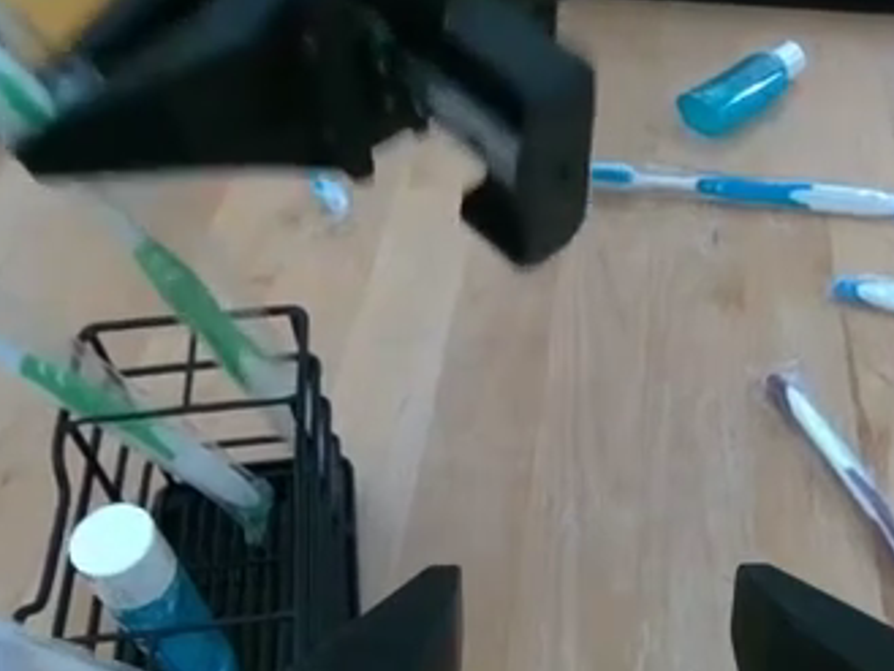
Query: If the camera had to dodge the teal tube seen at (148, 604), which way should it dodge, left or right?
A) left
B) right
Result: B
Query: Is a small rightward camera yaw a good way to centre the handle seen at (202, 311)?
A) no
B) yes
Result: A
